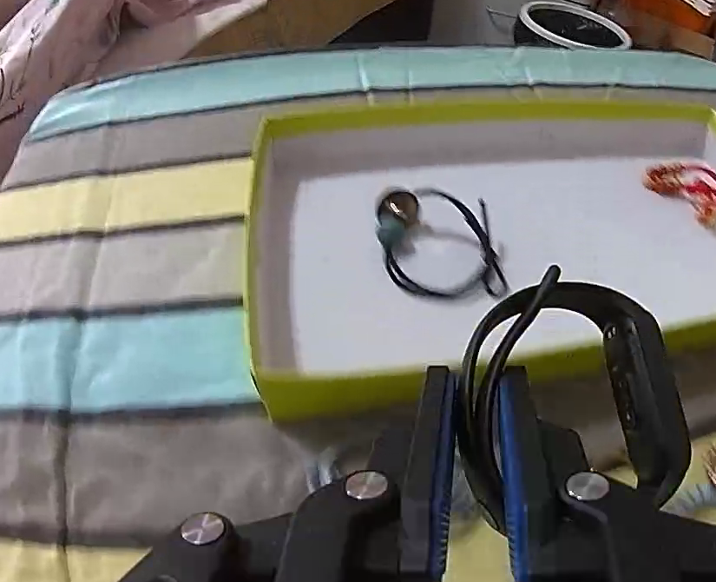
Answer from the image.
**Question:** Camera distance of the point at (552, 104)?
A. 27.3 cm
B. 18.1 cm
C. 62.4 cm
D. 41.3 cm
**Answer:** A

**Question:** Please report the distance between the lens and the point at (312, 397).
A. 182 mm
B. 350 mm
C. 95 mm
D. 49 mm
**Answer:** A

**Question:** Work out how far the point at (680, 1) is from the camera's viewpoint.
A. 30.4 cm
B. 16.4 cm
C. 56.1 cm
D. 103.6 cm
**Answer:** D

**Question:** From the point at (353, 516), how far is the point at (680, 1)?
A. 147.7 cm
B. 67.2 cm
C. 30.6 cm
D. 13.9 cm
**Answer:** A

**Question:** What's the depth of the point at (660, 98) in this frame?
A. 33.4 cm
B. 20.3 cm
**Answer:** A

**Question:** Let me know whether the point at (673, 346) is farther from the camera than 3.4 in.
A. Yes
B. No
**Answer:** A

